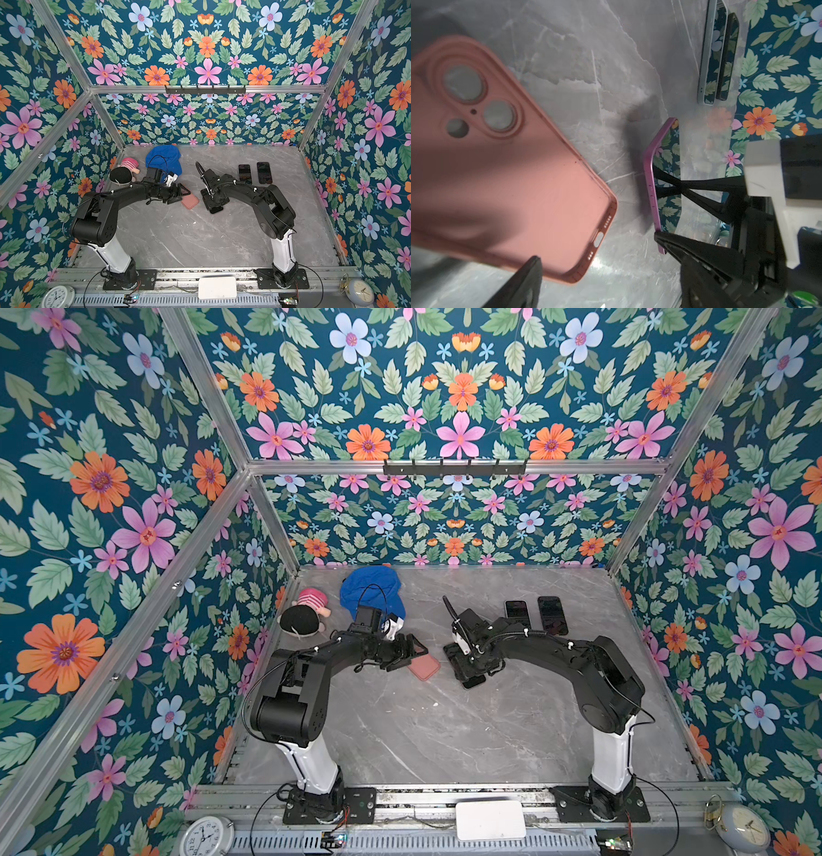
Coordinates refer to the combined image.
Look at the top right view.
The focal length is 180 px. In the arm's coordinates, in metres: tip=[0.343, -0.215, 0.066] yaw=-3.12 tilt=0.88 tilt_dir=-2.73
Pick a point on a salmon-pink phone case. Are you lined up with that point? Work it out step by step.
Salmon-pink phone case: pixel (475, 181)
Going straight down, the gripper lands at: (553, 229)
Error right in the image ≈ -0.042 m
Error up in the image ≈ 0.043 m
Image right, in the arm's axes = (cos(yaw), sin(yaw)) = (cos(-3.12), sin(-3.12)) = (-1.000, -0.022)
Image up, in the arm's axes = (-sin(yaw), cos(yaw)) = (0.022, -1.000)
Move = error right × image right + error up × image up = -0.042 × (-1.000, -0.022) + 0.043 × (0.022, -1.000) = (0.043, -0.042) m
Target = tip + move = (0.343, -0.215) + (0.043, -0.042) = (0.386, -0.257) m
Distance to move = √(0.043² + (-0.042)²) = 0.060 m
Lined up (within 0.02 m)? 0.060 ≥ 0.02, so no
